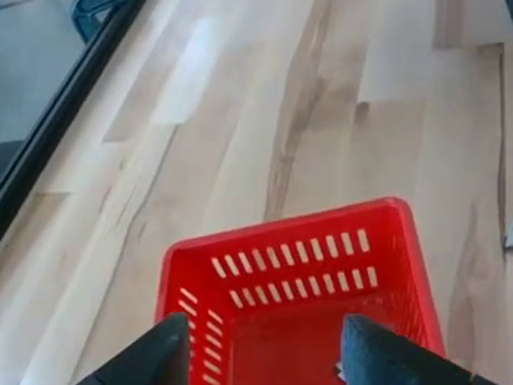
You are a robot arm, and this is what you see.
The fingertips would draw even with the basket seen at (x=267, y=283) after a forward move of 12.2 cm.
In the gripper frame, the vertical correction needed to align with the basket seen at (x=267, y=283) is 4.0 cm down.
